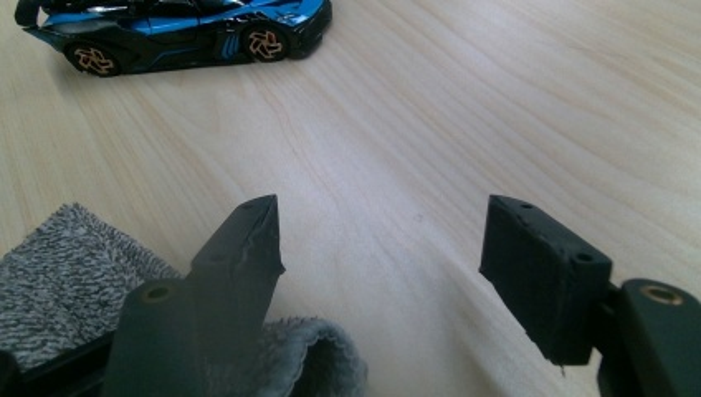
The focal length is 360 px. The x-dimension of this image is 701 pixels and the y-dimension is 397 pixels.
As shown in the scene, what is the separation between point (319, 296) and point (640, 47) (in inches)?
7.64

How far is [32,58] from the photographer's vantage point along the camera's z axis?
0.675 ft

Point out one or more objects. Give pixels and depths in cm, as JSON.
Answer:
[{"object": "sock", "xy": [66, 265], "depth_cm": 11.4}]

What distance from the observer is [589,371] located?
0.361ft

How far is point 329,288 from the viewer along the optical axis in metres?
0.131

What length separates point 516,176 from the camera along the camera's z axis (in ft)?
0.482

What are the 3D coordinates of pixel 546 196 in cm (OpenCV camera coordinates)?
(7.8, -0.1, 14.2)

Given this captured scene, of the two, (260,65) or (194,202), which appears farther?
(260,65)

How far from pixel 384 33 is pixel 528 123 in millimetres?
89

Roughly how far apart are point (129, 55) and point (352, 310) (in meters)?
0.169

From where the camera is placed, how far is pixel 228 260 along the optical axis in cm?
7.0

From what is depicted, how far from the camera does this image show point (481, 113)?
16.3 cm

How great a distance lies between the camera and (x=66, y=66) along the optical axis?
200mm

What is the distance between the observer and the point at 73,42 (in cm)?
17.6

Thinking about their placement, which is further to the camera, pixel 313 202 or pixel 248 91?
pixel 248 91

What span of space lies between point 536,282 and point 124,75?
21.7 cm

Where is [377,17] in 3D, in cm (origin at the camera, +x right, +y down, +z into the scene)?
(1.6, -10.1, 20.0)

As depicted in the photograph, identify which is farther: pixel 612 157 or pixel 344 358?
pixel 612 157
